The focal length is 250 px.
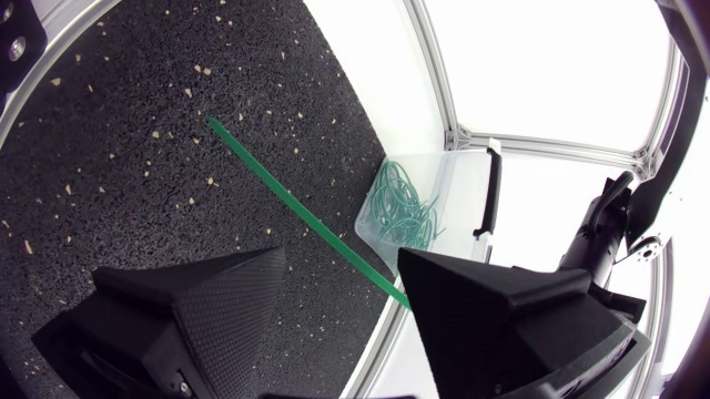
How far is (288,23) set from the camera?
210 mm

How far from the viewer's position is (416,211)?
0.302 meters

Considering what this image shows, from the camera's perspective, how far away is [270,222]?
0.229 metres

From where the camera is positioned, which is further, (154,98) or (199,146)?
(199,146)

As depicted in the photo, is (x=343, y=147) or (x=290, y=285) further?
(x=343, y=147)

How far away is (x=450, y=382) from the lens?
2.27 inches

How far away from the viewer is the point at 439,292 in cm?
7.3

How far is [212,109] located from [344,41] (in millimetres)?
216

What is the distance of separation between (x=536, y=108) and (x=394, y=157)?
52.6cm

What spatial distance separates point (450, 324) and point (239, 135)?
19.3 centimetres

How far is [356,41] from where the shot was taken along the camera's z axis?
0.323m

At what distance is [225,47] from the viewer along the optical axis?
165 millimetres

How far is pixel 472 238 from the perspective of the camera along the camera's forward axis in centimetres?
23.0

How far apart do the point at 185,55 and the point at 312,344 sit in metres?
0.357

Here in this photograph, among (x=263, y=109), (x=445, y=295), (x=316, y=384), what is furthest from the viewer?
(x=316, y=384)

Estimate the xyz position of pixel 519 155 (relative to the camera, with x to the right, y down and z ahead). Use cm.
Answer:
(55.3, -9.9, 65.5)

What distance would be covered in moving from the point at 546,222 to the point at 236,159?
710 mm

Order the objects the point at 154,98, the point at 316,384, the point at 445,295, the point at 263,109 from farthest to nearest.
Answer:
1. the point at 316,384
2. the point at 263,109
3. the point at 154,98
4. the point at 445,295

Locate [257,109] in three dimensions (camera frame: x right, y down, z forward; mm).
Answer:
(-75, -67, 202)

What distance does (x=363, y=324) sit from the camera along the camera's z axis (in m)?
0.411

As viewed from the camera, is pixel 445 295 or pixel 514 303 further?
pixel 445 295

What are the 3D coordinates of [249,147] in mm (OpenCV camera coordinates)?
(-81, -33, 201)

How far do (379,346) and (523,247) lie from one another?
429 millimetres
